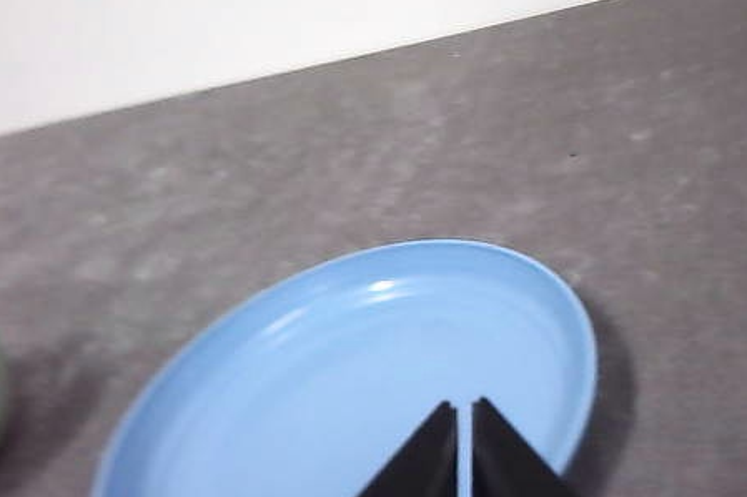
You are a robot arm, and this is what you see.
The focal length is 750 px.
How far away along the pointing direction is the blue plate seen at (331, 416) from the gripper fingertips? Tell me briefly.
Roughly 169 millimeters ahead of the tips.

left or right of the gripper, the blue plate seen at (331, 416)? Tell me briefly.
The answer is left.

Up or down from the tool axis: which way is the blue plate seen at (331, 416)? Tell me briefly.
Go down.

